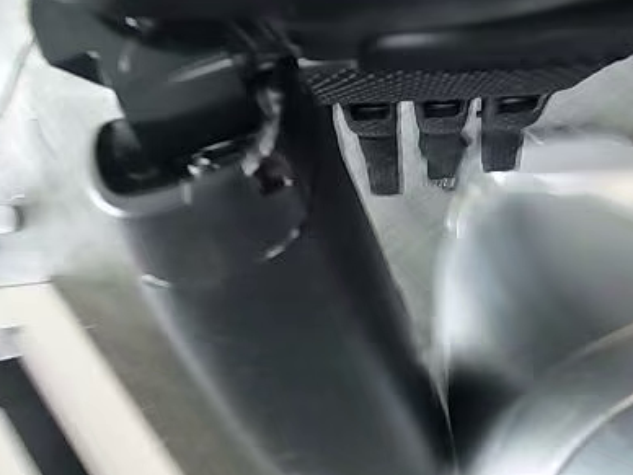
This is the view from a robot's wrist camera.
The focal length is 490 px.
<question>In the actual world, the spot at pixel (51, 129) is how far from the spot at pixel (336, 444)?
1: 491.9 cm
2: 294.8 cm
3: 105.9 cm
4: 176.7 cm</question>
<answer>3</answer>
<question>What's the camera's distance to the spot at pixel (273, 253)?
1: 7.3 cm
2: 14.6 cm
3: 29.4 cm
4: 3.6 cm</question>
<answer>1</answer>
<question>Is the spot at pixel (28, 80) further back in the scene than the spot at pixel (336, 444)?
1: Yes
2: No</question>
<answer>1</answer>
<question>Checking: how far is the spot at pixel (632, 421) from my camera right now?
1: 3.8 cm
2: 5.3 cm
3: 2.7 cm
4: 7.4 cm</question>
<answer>4</answer>
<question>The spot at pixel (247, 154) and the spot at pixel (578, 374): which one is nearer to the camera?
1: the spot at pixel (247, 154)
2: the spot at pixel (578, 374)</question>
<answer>1</answer>
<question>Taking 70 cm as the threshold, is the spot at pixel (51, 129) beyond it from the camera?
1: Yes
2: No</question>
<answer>1</answer>
